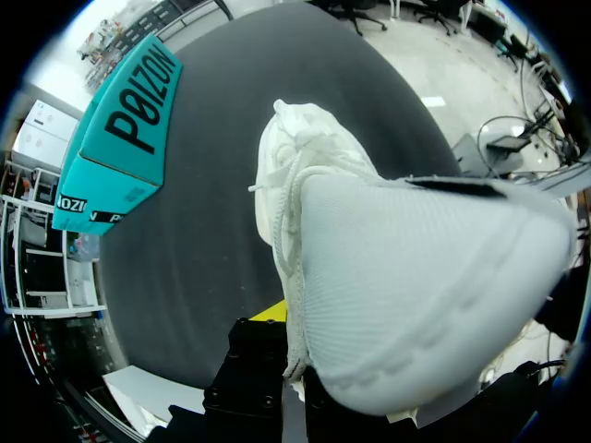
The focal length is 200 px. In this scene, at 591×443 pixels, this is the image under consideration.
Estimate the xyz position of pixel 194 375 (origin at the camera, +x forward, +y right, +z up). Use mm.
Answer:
(198, -154, -222)

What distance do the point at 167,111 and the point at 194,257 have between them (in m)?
0.295

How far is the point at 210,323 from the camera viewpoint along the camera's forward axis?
0.662 feet

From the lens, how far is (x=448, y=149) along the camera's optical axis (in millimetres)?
169

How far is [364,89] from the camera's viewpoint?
0.657 ft

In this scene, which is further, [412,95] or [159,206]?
[159,206]

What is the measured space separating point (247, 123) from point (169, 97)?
0.797 ft

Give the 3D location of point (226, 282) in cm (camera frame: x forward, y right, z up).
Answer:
(20.3, -7.9, -6.3)

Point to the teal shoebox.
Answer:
[121, 138]

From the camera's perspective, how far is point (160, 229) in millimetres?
238

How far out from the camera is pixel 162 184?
0.809 feet

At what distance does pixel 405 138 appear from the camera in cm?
18.2

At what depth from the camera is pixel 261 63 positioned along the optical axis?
24.5cm

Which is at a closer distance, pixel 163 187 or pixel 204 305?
pixel 204 305

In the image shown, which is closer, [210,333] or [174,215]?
[210,333]

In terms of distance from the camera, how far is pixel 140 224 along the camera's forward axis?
25.2 centimetres

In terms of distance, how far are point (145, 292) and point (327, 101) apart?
1.283 ft
